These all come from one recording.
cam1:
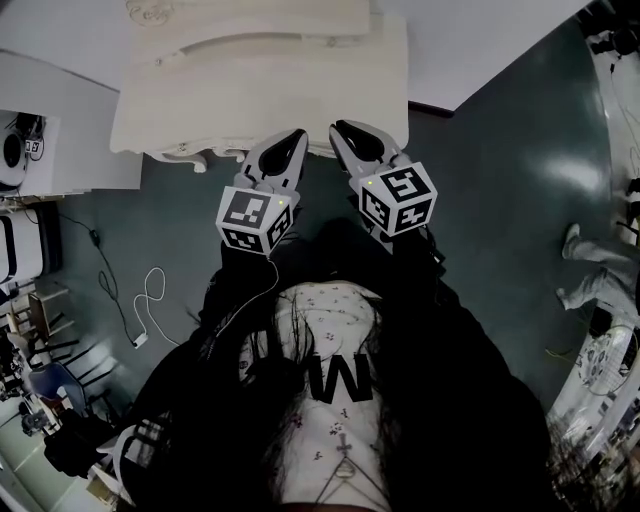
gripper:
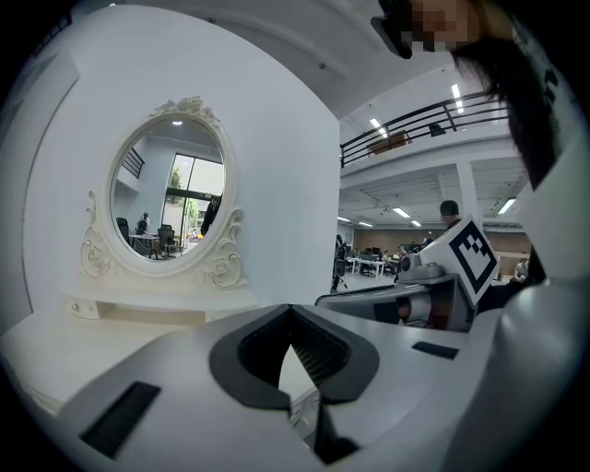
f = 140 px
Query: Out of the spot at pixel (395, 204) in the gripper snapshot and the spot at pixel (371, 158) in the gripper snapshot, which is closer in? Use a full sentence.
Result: Of the spot at pixel (395, 204) in the gripper snapshot and the spot at pixel (371, 158) in the gripper snapshot, the shallower in depth is the spot at pixel (371, 158) in the gripper snapshot.
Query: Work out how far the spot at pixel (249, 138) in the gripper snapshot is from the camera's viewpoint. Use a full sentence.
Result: Seen from the camera, the spot at pixel (249, 138) in the gripper snapshot lies at a depth of 52 cm.
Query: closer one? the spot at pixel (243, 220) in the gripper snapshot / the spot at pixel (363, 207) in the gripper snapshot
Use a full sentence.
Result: Of the spot at pixel (243, 220) in the gripper snapshot and the spot at pixel (363, 207) in the gripper snapshot, the one in front from the camera's view is the spot at pixel (243, 220) in the gripper snapshot.
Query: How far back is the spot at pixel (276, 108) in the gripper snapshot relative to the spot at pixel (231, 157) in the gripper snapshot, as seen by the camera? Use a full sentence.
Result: The spot at pixel (276, 108) in the gripper snapshot sits deeper in the scene than the spot at pixel (231, 157) in the gripper snapshot, by 11 cm.
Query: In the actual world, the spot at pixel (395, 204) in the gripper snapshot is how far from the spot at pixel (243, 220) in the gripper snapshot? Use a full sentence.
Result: Measured point to point, the spot at pixel (395, 204) in the gripper snapshot and the spot at pixel (243, 220) in the gripper snapshot are 484 cm apart.
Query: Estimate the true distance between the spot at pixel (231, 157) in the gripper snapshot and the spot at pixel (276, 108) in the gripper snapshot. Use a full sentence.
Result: The distance of the spot at pixel (231, 157) in the gripper snapshot from the spot at pixel (276, 108) in the gripper snapshot is about 41 cm.
